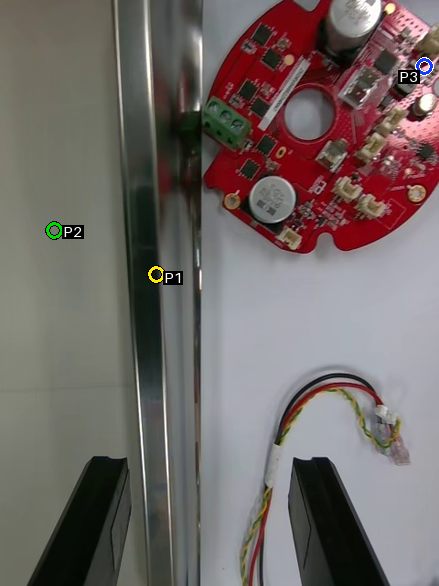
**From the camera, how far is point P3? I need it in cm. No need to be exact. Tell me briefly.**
Point P3 lies at roughly 12 cm from the camera.

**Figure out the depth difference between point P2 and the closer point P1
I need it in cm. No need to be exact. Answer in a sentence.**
Along the depth axis, point P2 lies beyond point P1 by 3 cm.

